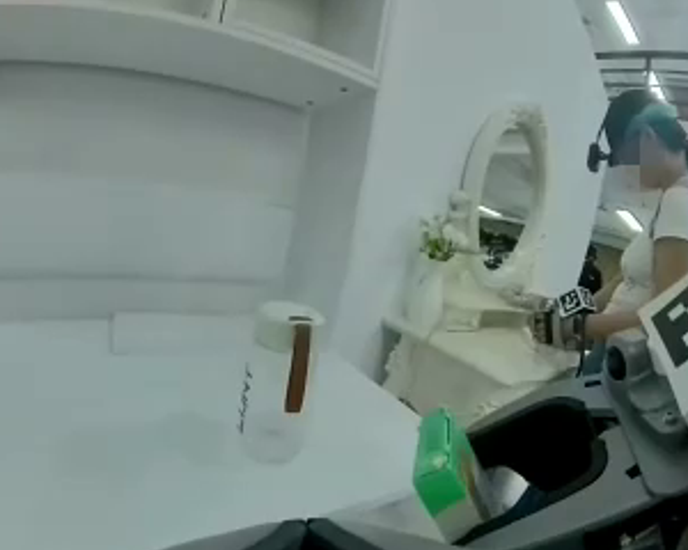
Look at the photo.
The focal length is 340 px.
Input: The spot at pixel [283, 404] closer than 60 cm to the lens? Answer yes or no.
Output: yes
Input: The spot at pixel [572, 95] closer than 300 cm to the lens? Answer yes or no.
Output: yes
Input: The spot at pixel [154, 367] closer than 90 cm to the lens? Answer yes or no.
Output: yes
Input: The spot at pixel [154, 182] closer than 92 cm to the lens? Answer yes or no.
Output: yes
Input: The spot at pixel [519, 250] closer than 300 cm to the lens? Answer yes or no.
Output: yes
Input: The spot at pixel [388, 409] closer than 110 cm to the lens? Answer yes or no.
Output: yes
